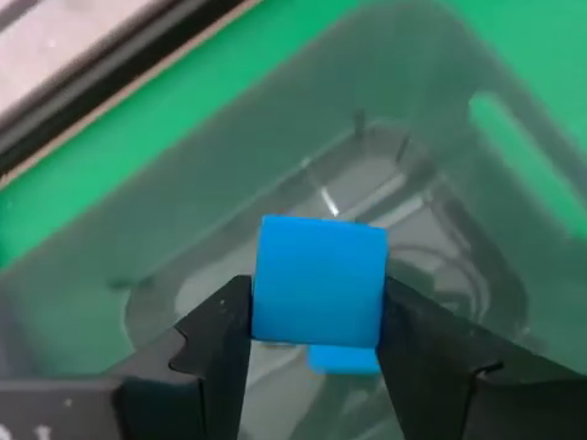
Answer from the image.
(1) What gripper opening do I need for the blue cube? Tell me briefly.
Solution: Maybe 3.0 centimetres.
